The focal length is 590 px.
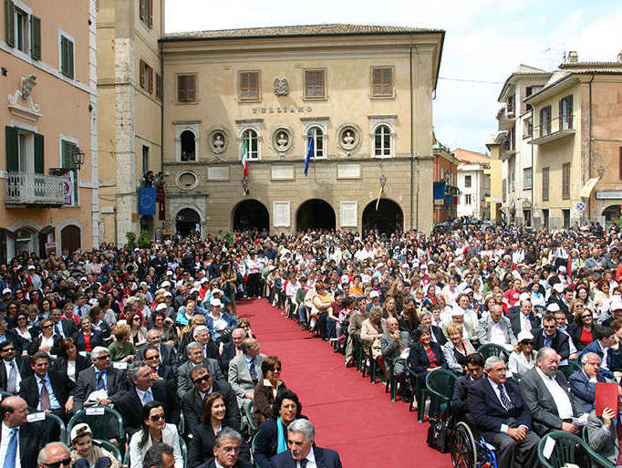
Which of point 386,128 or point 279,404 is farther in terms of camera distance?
point 386,128

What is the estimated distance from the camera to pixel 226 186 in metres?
32.5

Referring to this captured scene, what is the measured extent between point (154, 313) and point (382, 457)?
436 cm

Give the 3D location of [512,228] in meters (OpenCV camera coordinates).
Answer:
(10.78, -0.29, 31.45)

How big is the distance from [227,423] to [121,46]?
84.8ft

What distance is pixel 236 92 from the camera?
32.5m

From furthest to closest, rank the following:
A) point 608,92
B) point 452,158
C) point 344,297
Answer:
point 452,158 → point 608,92 → point 344,297

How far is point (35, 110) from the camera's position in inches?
709

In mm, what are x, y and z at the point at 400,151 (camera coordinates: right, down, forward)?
(4878, -4457, 31875)

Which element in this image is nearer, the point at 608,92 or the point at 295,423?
the point at 295,423

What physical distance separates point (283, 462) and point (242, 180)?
28473 millimetres

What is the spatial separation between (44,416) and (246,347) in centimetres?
246

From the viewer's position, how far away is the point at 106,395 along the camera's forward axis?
6.68 metres

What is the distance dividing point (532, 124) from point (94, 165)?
2740 centimetres

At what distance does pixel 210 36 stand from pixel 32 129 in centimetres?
1772

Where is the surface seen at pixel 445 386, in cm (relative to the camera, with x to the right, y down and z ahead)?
(169, 191, 736)

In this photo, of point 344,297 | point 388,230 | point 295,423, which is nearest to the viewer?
point 295,423

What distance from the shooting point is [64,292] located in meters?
12.8

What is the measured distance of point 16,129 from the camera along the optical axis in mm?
17125

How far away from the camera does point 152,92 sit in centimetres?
3128

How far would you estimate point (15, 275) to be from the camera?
14148 millimetres

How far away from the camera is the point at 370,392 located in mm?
9289

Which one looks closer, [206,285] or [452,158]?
[206,285]
